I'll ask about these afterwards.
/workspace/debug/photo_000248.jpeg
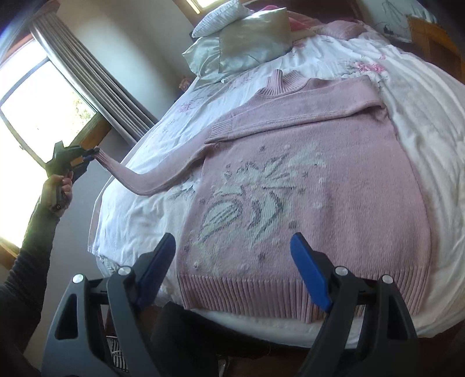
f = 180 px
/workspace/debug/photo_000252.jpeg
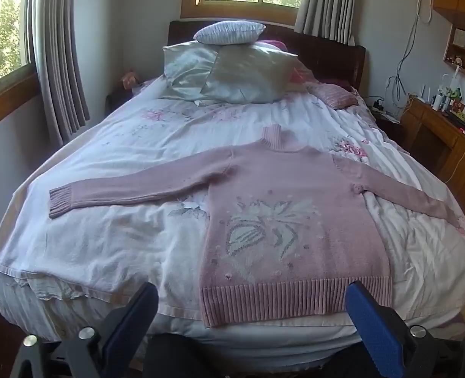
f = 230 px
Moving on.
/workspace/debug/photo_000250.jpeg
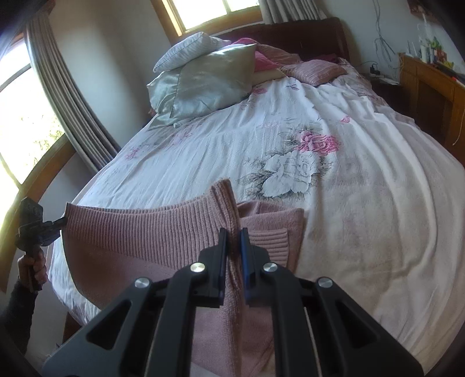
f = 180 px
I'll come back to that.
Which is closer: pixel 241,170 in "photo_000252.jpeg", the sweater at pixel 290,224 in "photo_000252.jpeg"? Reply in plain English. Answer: The sweater at pixel 290,224 in "photo_000252.jpeg" is closer.
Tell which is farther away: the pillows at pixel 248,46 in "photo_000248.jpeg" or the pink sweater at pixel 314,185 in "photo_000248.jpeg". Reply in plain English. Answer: The pillows is the farther one.
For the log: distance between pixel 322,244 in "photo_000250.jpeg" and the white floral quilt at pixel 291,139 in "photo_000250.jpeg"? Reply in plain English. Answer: Somewhere around 12.0 inches.
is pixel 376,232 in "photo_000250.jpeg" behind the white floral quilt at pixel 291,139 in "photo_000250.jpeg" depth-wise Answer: no
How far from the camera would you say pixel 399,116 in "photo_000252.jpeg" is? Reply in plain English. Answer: Its depth is about 82.3 inches.
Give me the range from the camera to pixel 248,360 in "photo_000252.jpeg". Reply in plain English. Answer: Estimated at 16.8 inches.
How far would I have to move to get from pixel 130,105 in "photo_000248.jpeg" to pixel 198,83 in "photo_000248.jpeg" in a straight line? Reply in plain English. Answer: They're about 27.0 inches apart.
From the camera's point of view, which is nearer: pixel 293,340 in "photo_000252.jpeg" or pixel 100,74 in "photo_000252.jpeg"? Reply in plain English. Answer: Pixel 293,340 in "photo_000252.jpeg" is nearer the lens.
